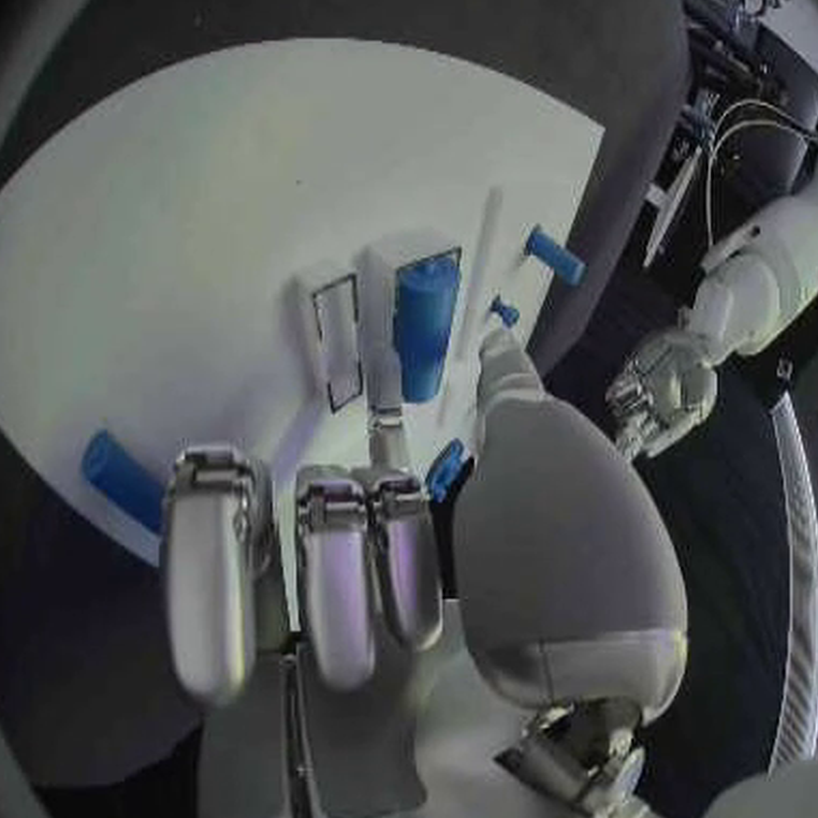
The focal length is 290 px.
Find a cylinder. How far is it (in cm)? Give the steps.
Pixel: (424, 325)
Edges: (393, 323), (448, 326)
Apparent size = sqrt((448 - 393)^2 + (326 - 323)^2) = 55 px
Real size: about 2.5 cm
Distance = focal length * real size / apparent size = 290 * 2.5 / 55 = 13.2 cm
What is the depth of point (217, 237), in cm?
6.5
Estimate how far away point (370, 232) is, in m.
0.11
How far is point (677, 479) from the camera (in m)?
0.97
